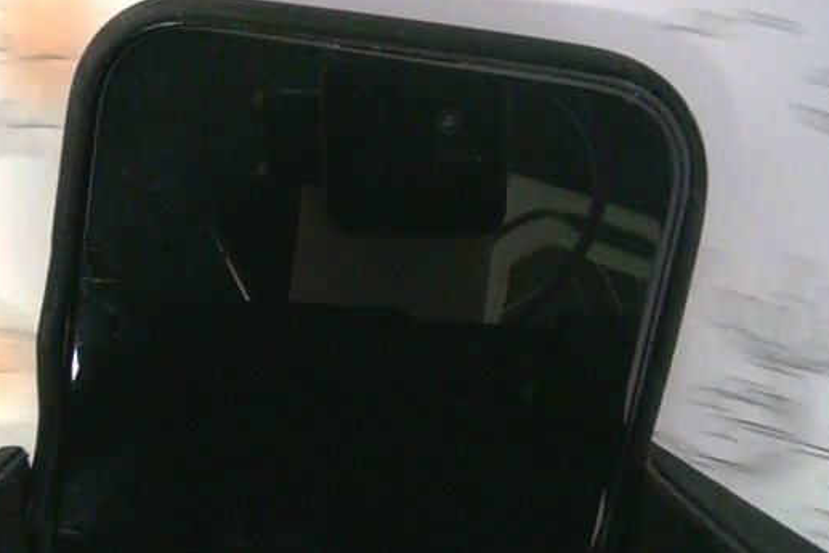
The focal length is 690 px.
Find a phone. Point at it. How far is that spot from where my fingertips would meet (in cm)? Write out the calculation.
Where the fingertips would meet: pixel (331, 489), depth ≈ 9.5 cm
Phone: pixel (377, 218), depth ≈ 8.9 cm
Forward = object depth - fingertip depth = 8.9 - 9.5 = -0.6 cm
Right of the fingertips ≈ 0.6 cm
Down from the fingertips ≈ -3.7 cm
Straight-line distance = √(forward² + right² + down²) = √((-0.6)² + 0.6² + (-3.7)²) = 3.8 cm
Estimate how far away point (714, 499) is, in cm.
7.4
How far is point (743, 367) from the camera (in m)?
0.098
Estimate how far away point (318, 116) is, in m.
0.087
